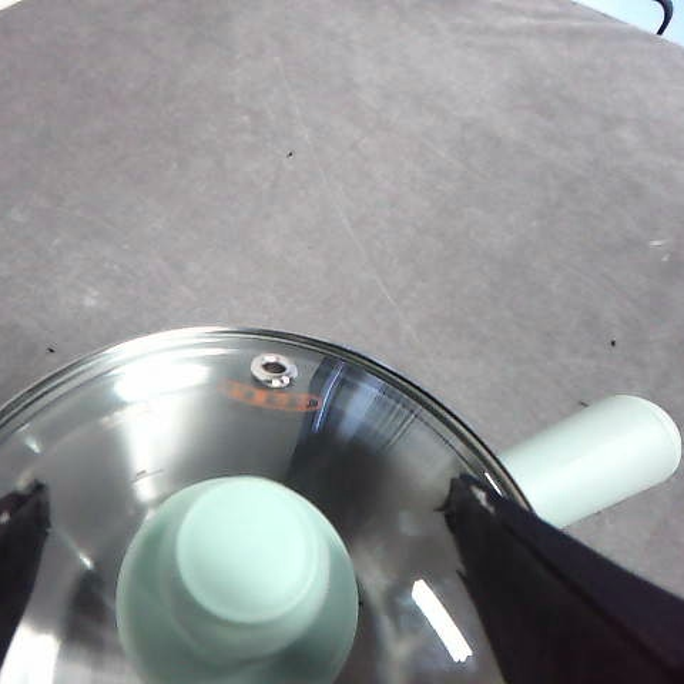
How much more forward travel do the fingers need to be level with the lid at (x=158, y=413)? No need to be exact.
Looks like 5 cm.
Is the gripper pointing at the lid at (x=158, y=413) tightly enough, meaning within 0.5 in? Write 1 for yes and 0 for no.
0
